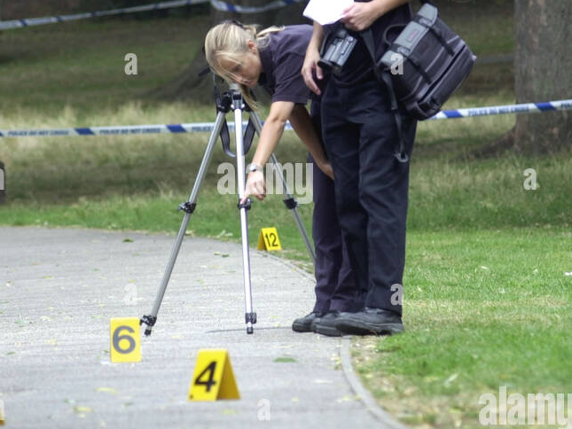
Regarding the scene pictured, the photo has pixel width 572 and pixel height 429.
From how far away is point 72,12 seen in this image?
135ft

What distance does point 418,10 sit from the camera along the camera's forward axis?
26.4ft

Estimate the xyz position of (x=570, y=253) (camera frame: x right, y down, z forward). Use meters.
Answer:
(2.05, 0.28, 12.27)

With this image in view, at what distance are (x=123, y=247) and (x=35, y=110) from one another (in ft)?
43.1

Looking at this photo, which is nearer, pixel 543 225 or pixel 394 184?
pixel 394 184

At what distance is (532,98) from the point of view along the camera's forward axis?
17.9 meters

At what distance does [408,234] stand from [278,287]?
12.8ft

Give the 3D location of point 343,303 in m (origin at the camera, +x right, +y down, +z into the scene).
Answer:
(0.29, 0.44, 8.41)

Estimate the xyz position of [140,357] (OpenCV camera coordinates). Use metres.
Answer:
(-0.69, 0.68, 8.02)

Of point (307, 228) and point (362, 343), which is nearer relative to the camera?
point (362, 343)

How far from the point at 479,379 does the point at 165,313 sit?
3.16 m

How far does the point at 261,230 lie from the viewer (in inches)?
528

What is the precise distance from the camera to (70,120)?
24173 millimetres

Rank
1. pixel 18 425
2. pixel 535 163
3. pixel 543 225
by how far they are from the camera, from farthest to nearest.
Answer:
pixel 535 163 > pixel 543 225 > pixel 18 425

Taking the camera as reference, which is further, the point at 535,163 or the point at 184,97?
the point at 184,97

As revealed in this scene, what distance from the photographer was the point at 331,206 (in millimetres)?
8410

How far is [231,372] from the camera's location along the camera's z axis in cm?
685

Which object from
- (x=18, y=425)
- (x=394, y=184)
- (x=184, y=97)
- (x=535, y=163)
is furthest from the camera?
(x=184, y=97)

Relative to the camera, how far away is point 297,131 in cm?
837

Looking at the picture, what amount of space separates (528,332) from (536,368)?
979 mm

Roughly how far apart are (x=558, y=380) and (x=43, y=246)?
8296 millimetres

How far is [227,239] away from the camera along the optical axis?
562 inches

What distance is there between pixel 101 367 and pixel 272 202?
8.79m
